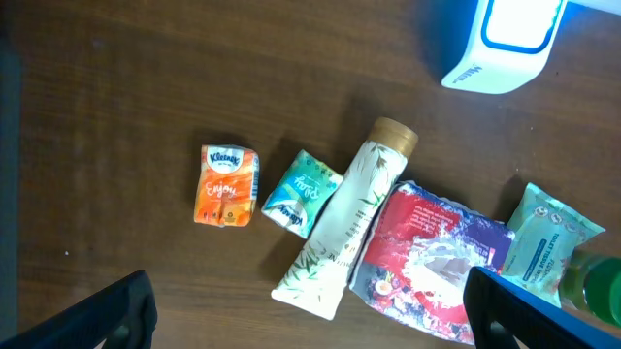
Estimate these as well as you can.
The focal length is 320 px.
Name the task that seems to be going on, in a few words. Picking up and scanning packaged items
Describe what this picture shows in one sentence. Several colorful packets and a white tube with a leafy pattern lie on a dark wooden surface, with a white device glowing at the top right and dark gripper fingers at the bottom edge.
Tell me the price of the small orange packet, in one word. Unknown
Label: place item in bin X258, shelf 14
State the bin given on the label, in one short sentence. The bin is X258.
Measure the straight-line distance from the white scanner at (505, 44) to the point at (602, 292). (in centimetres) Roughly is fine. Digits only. 26
